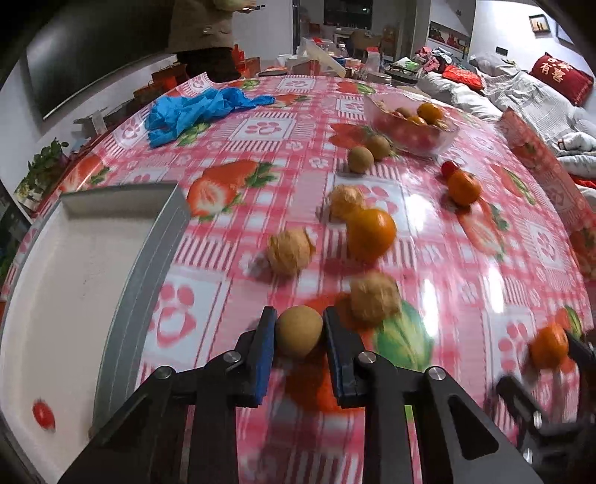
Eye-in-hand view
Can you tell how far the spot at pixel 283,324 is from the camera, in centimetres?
Around 10.7 cm.
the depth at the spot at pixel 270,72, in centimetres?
The spot at pixel 270,72 sits about 60.6 cm away.
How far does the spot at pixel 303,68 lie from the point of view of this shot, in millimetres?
I'd say 555 mm.
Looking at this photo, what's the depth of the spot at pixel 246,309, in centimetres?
It's about 13.4 cm away.
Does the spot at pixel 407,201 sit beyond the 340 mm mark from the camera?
no
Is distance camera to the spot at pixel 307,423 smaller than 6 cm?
no
